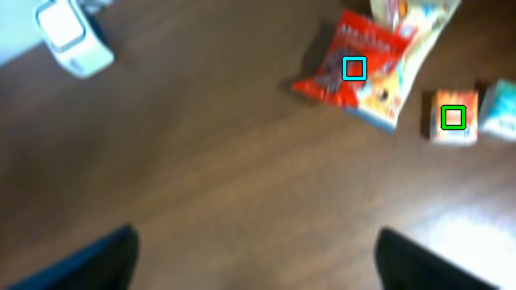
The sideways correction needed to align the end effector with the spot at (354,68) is 140 mm to the right.
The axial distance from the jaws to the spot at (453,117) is 294 mm.
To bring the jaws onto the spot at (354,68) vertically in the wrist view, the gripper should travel 14 mm up.
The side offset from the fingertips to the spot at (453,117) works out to 289 mm to the right.
